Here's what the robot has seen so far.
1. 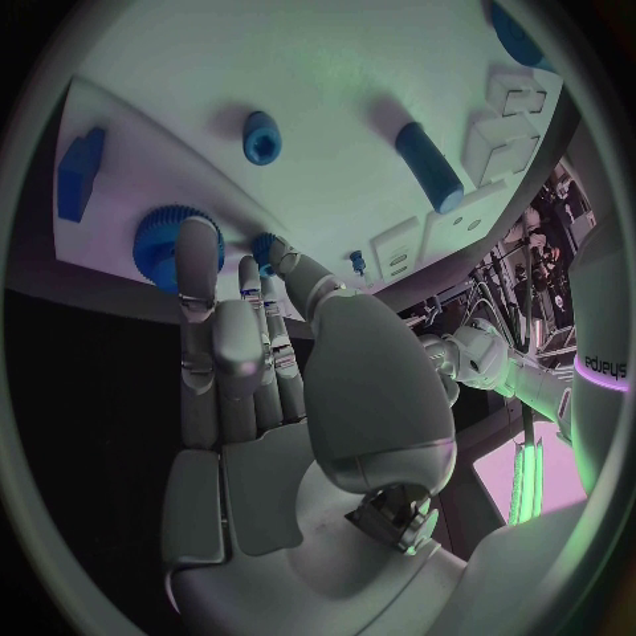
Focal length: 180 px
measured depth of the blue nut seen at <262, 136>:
1.7 inches.
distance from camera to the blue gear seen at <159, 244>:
3.0 inches.
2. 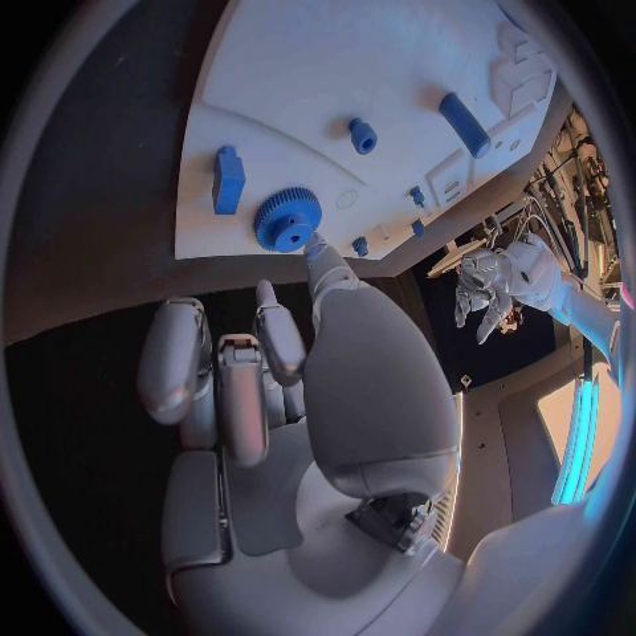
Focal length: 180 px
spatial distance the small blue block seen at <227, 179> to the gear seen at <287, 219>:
2.5 inches.
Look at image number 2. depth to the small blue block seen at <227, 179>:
2.7 inches.
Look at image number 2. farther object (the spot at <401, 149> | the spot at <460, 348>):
The spot at <460, 348>.
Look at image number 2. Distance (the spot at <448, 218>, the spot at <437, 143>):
10.7 inches.
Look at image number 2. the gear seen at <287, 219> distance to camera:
5.0 inches.
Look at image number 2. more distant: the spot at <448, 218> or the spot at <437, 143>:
The spot at <448, 218>.
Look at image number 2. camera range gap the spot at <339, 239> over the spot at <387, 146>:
5.0 inches.
